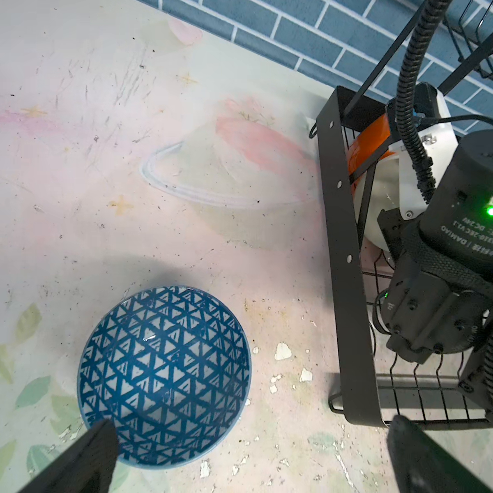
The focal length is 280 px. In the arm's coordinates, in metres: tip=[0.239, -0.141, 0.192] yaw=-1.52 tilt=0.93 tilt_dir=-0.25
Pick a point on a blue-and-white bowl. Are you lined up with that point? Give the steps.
Blue-and-white bowl: pixel (165, 375)
Going straight down, the gripper lands at: (183, 402)
Error right in the image: about -0.015 m
Error up in the image: about 0.020 m
Image right, in the arm's axes = (cos(yaw), sin(yaw)) = (cos(-1.52), sin(-1.52)) = (0.051, -0.999)
Image up, in the arm's axes = (-sin(yaw), cos(yaw)) = (0.999, 0.051)
Move = error right * image right + error up * image up = -0.015 * (0.051, -0.999) + 0.020 * (0.999, 0.051) = (0.019, 0.016) m
Goal = tip + move = (0.239, -0.141) + (0.019, 0.016) = (0.258, -0.125) m
Length of the move = sqrt(0.019^2 + 0.016^2) = 0.025 m
Lined up (within 0.02 m)? 0.025 >= 0.02, so no
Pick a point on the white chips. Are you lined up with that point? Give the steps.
White chips: pixel (282, 352)
Going straight down, the gripper lands at: (183, 402)
Error right in the image: about 0.108 m
Error up in the image: about 0.045 m
Image right, in the arm's axes = (cos(yaw), sin(yaw)) = (cos(-1.52), sin(-1.52)) = (0.051, -0.999)
Image up, in the arm's axes = (-sin(yaw), cos(yaw)) = (0.999, 0.051)
Move = error right * image right + error up * image up = 0.108 * (0.051, -0.999) + 0.045 * (0.999, 0.051) = (0.050, -0.106) m
Goal = tip + move = (0.239, -0.141) + (0.050, -0.106) = (0.289, -0.247) m
Length of the move = sqrt(0.050^2 + (-0.106)^2) = 0.117 m
Lined up (within 0.02 m)? 0.117 >= 0.02, so no
